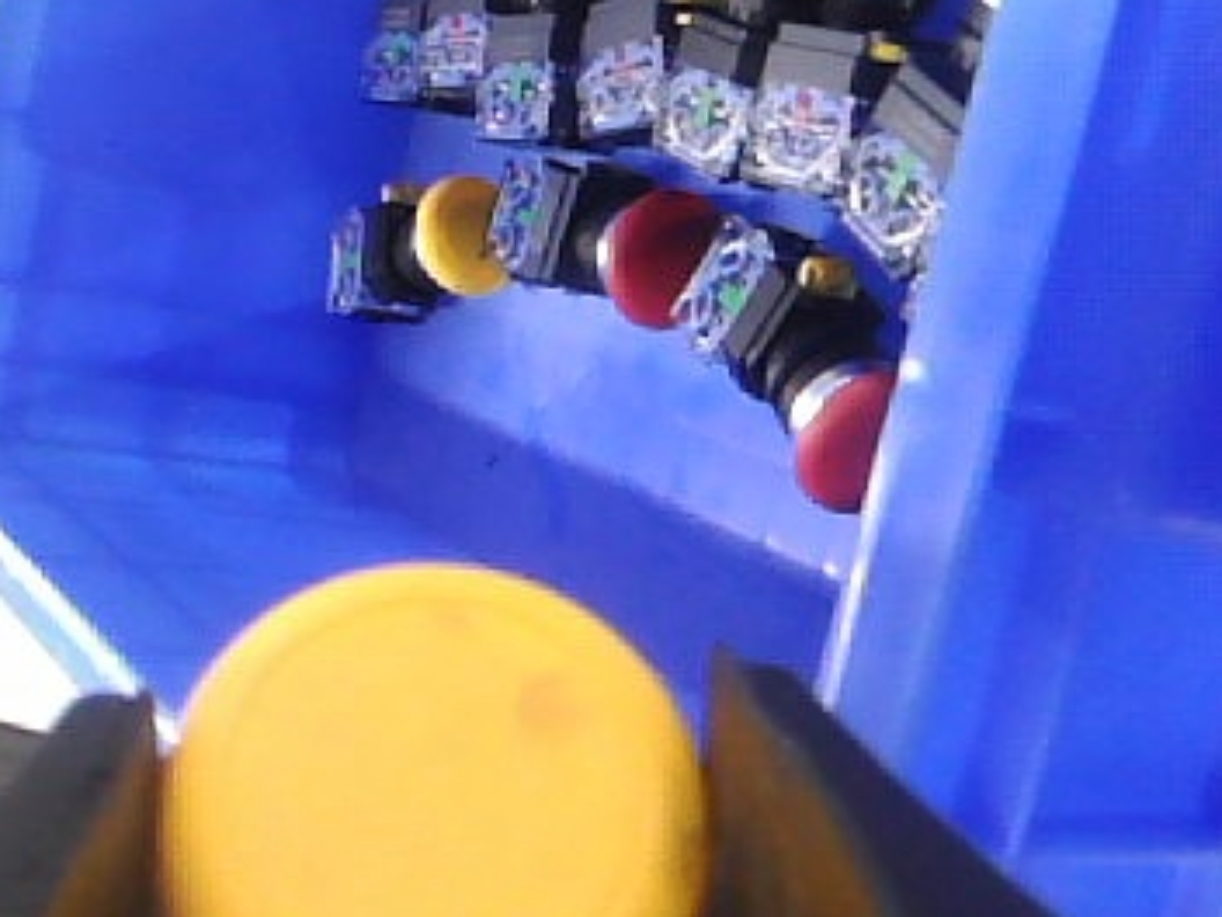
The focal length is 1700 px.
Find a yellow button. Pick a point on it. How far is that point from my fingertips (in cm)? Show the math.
Where the fingertips would meet: pixel (434, 803), depth ~ 11.7 cm
Yellow button: pixel (435, 779), depth ~ 10.1 cm
Forward = object depth - fingertip depth = 10.1 - 11.7 = -1.6 cm
Right of the fingertips ~ 0.0 cm
Down from the fingertips ~ -0.6 cm
Total distance = sqrt(forward**2 + right**2 + down**2) = sqrt((-1.6)**2 + 0.0**2 + (-0.6)**2) = 1.7 cm
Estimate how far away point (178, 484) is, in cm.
53.3
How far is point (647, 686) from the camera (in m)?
0.106
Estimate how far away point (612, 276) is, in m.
0.425
